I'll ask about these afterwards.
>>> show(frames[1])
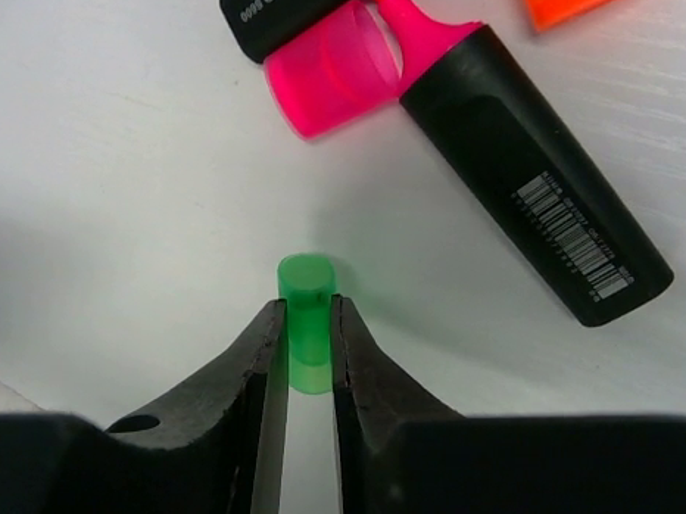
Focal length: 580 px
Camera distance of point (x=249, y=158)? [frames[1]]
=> 181mm or so.
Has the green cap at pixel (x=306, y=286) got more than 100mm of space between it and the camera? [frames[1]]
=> yes
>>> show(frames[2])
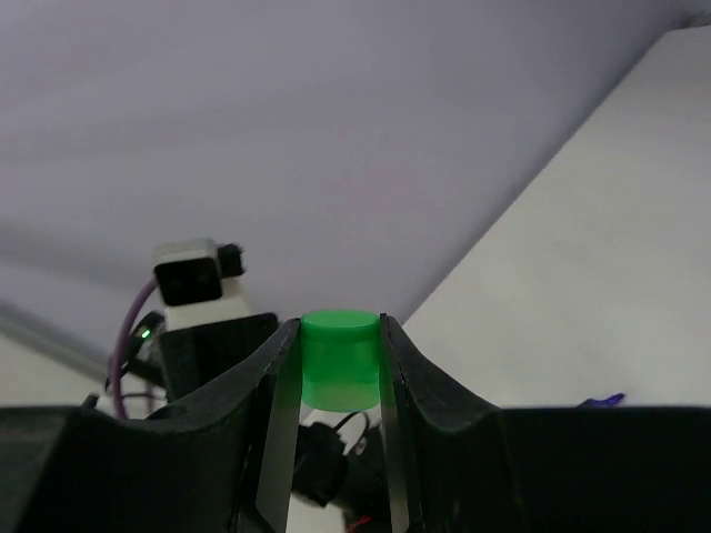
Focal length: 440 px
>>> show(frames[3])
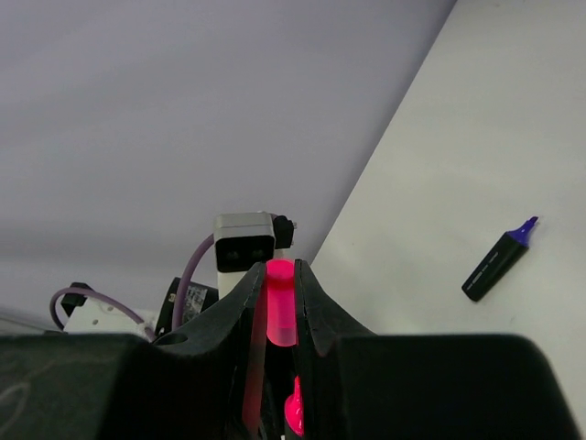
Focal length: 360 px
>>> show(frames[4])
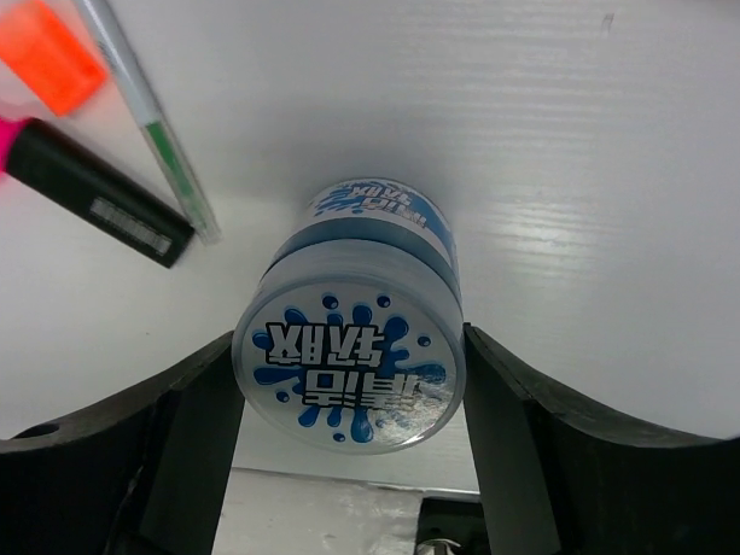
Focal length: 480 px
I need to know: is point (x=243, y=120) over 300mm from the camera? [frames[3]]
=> yes
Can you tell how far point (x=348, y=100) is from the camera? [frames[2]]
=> The camera is 646mm from point (x=348, y=100).
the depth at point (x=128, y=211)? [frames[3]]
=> Roughly 660mm from the viewpoint.
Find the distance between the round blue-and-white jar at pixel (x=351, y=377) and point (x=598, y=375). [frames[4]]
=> It's about 159mm.
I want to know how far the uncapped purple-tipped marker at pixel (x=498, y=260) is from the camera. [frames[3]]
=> Approximately 343mm.
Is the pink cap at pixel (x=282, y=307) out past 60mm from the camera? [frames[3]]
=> yes
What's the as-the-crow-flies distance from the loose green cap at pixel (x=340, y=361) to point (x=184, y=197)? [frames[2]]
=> My estimate is 616mm.
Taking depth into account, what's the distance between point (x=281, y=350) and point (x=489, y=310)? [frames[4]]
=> About 123mm apart.
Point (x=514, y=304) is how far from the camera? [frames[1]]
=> Close to 157mm.
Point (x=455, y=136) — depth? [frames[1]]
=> Close to 138mm.
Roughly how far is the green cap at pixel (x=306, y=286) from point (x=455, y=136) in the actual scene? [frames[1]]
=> Somewhere around 52mm.
